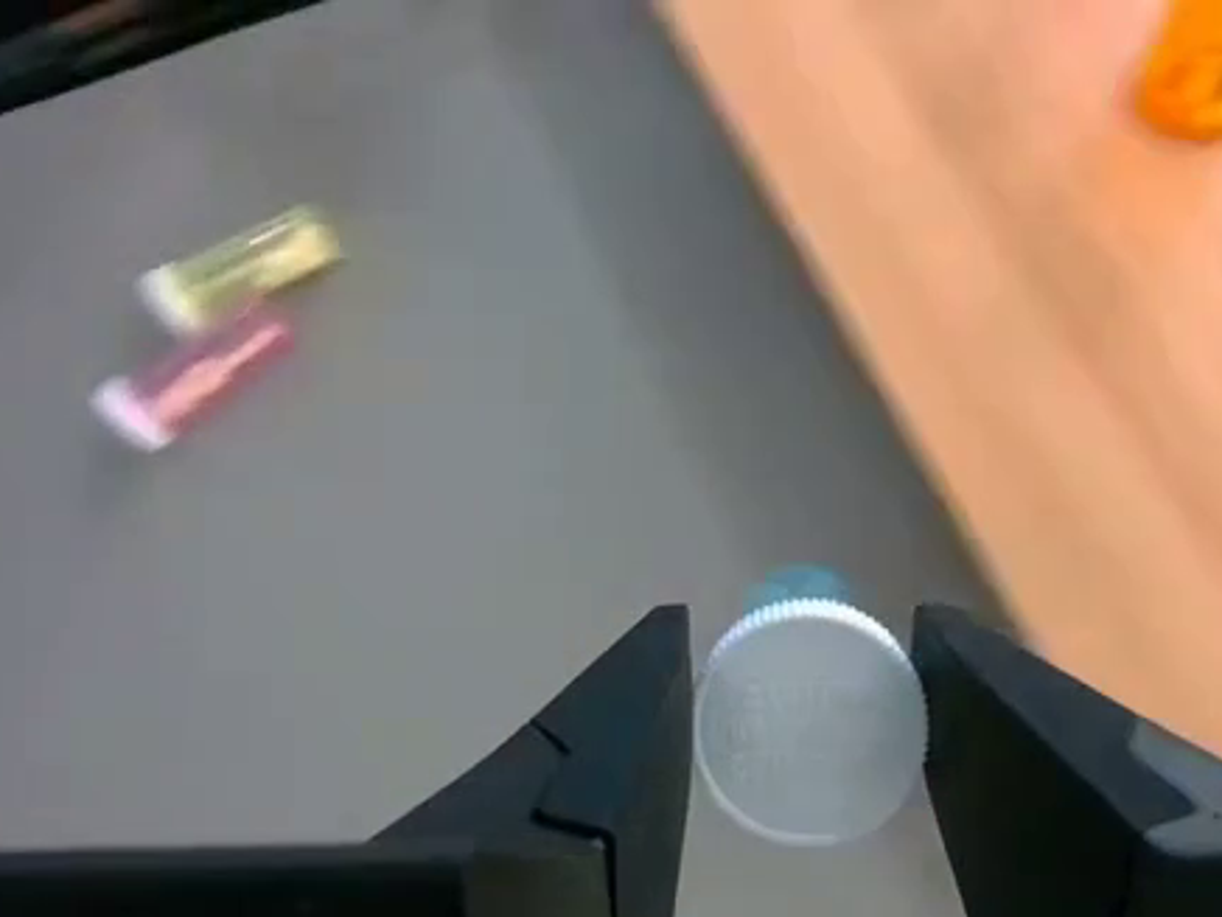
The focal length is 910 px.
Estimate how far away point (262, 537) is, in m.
0.316
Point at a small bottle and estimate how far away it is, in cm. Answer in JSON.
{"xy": [211, 284], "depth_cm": 32.4}
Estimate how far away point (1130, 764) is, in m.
0.069
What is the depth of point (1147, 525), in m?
0.253
